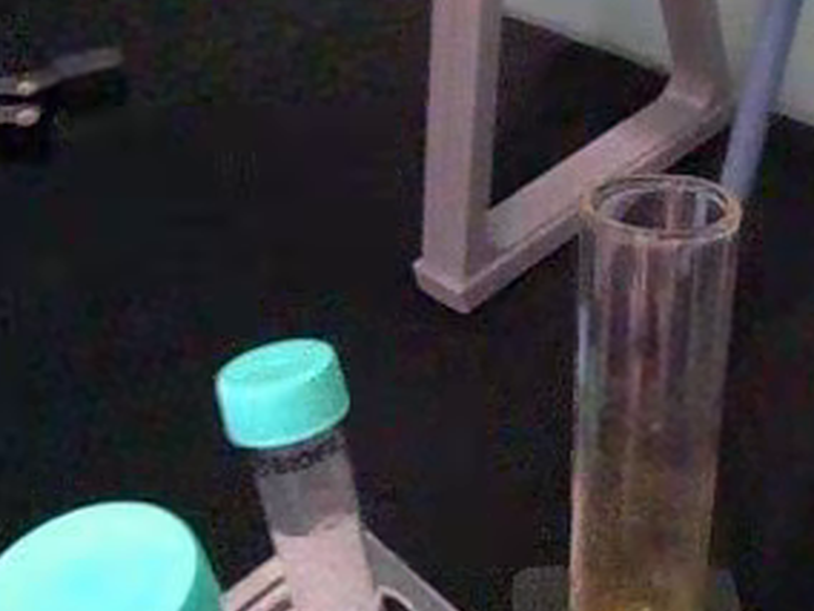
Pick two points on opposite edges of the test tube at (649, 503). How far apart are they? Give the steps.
Actual span ≈ 1.5 cm
Opposite edges: (575, 499), (712, 508)
Span in pixels = √((712 - 575)² + (508 - 499)²) = 137 px
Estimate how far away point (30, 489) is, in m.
0.344
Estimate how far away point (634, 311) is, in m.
0.114
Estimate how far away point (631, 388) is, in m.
0.118
